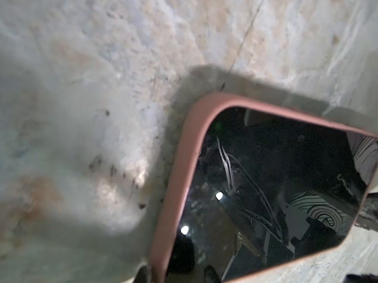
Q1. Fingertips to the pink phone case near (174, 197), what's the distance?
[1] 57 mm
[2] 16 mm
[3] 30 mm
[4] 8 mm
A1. 3

